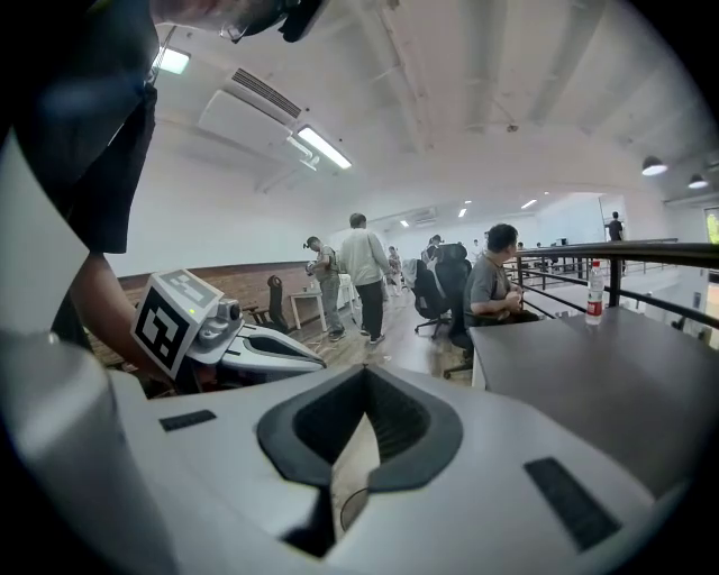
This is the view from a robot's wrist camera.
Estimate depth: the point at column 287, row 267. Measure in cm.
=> Approximately 337.5 cm.
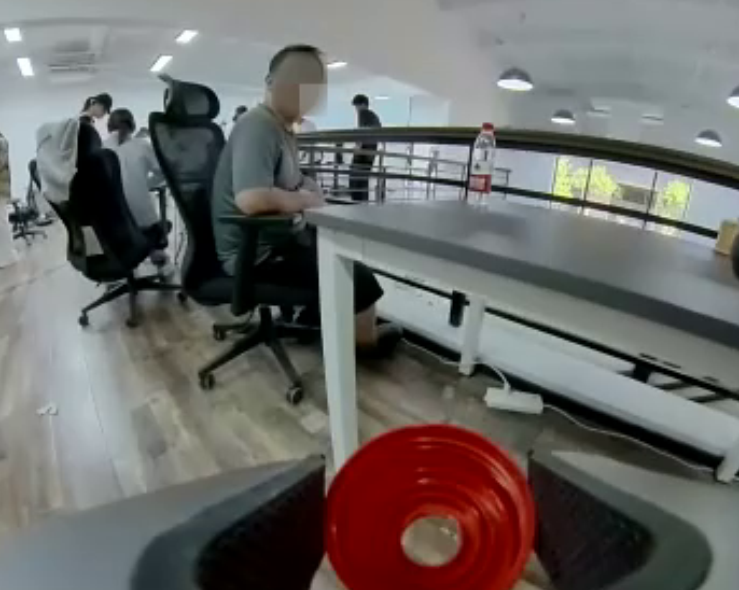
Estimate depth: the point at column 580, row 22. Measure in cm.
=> Approximately 338.9 cm.
